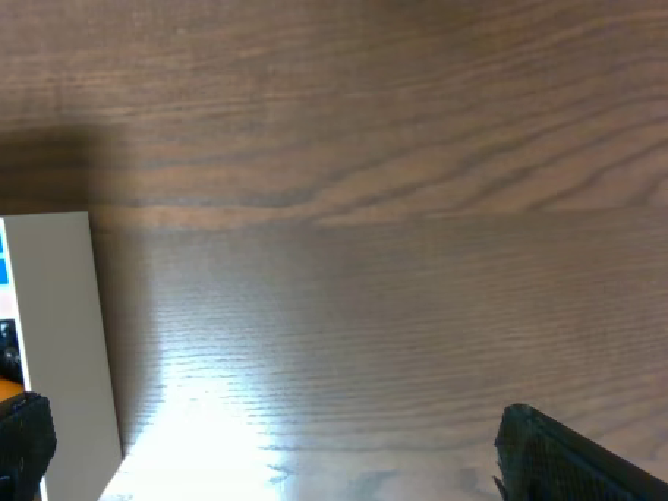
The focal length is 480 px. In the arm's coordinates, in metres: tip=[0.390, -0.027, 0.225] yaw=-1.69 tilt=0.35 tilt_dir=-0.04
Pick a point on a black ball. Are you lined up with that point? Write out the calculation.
Black ball: pixel (3, 337)
Going straight down, the gripper lands at: (283, 286)
Offset right in the image ≈ -0.182 m
Offset up in the image ≈ -0.033 m
Image right, in the arm's axes = (cos(yaw), sin(yaw)) = (cos(-1.69), sin(-1.69)) = (-0.119, -0.993)
Image up, in the arm's axes = (-sin(yaw), cos(yaw)) = (0.993, -0.119)
Move = offset right * image right + offset up * image up = -0.182 * (-0.119, -0.993) + (-0.033) * (0.993, -0.119) = (-0.011, 0.185) m
Goal = tip + move = (0.390, -0.027) + (-0.011, 0.185) = (0.379, 0.158) m
Length of the move = sqrt((-0.011)^2 + 0.185^2) = 0.185 m
Lined up (within 0.02 m)? 0.185 >= 0.02, so no
